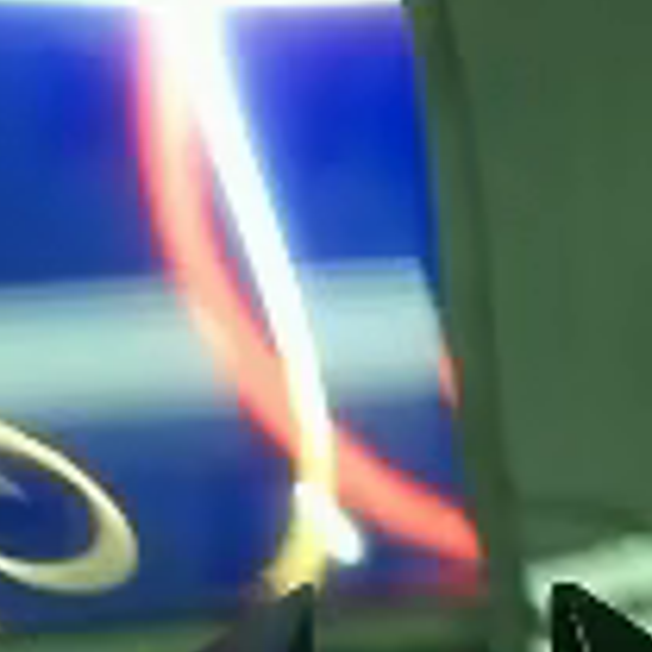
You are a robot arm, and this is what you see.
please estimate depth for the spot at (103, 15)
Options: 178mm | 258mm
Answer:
258mm
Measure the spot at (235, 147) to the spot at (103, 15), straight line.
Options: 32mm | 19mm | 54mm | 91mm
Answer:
32mm
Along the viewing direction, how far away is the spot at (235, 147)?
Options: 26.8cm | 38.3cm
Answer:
26.8cm
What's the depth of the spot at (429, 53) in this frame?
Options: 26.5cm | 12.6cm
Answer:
26.5cm
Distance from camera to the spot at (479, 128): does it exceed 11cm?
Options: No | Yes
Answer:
Yes
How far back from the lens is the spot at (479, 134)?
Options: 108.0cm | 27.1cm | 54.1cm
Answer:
27.1cm
